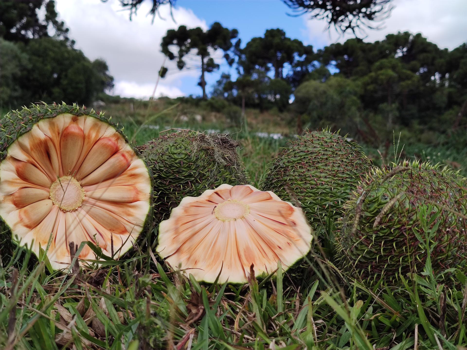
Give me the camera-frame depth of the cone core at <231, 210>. 19.6 in
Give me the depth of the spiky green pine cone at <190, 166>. 22.5 in
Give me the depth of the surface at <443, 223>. 16.3 in
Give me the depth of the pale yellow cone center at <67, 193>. 20.1 in
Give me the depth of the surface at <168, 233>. 19.2 in
